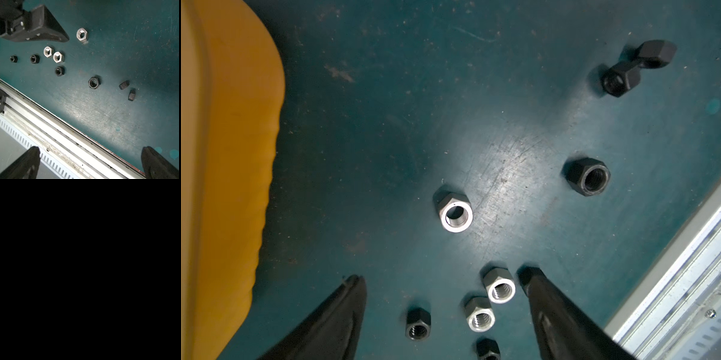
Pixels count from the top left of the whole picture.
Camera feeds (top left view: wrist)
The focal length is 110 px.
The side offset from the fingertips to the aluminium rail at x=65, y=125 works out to 6.2 cm to the left.
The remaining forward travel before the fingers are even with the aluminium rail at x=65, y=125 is 15.3 cm.
